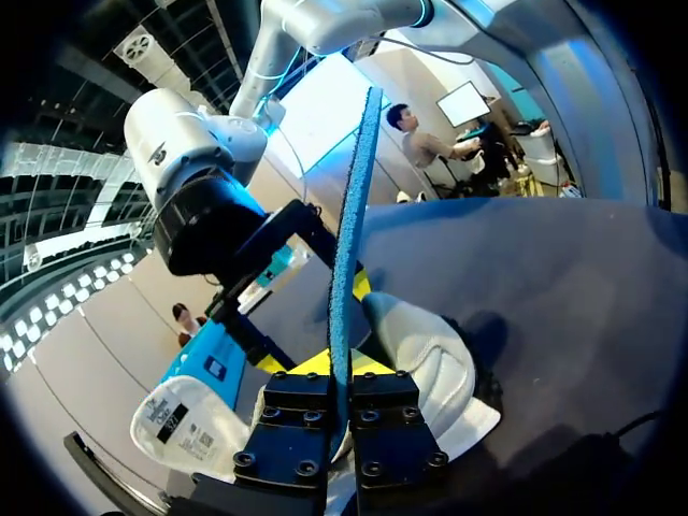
**Question:** What's the distance from my viewpoint to the insole at x=350, y=246? Roughly is fine.
**Answer:** That's 79 millimeters.

**Question:** Guess how far point x=395, y=169 is from the lens. Roughly is fine.
**Answer:** It's roughly 1949 millimeters from the lens.

**Question:** I need to know: is point x=518, y=350 nearer the camera than point x=389, y=196 is? (yes/no)
**Answer:** Yes

**Question:** Tell me if point x=460, y=283 is nearer to the camera than 600 millimeters. (yes/no)
**Answer:** Yes

**Question:** Check if point x=330, y=235 is closer to camera than point x=219, y=387. (yes/no)
**Answer:** Yes

**Question:** What's the z-distance of point x=198, y=317 from the camera? Roughly is fine.
**Answer:** Close to 1934 millimeters.

